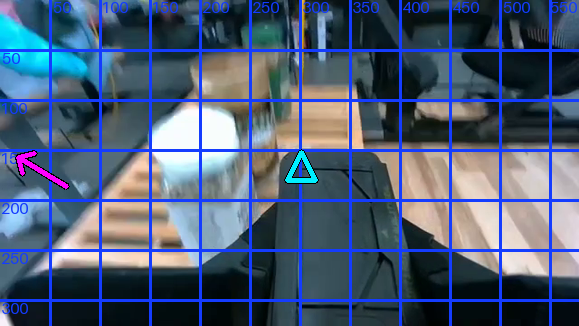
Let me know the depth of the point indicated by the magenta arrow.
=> Maybe 114.8 cm.
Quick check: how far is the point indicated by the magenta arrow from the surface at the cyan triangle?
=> Approximately 152.4 cm.
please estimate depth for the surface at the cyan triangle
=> Depth: 8.1 cm.
